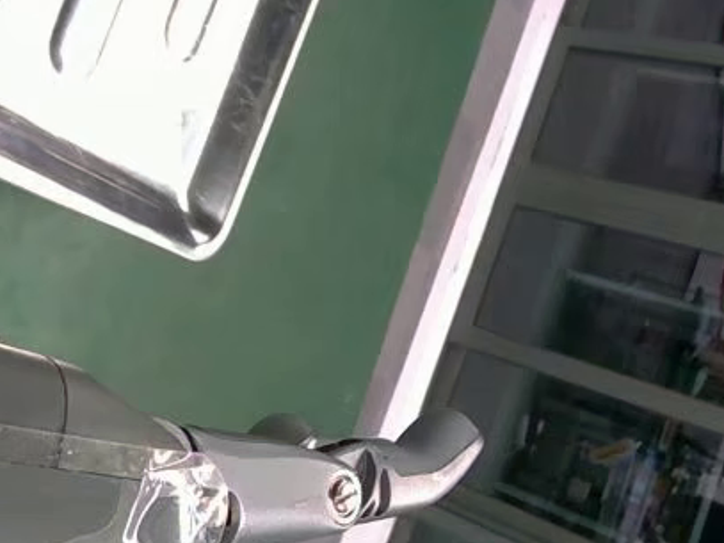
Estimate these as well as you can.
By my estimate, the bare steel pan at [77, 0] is 0.24 metres from the camera.
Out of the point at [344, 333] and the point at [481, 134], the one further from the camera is the point at [481, 134].
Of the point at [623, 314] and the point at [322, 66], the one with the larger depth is the point at [623, 314].
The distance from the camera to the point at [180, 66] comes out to 0.28 metres.
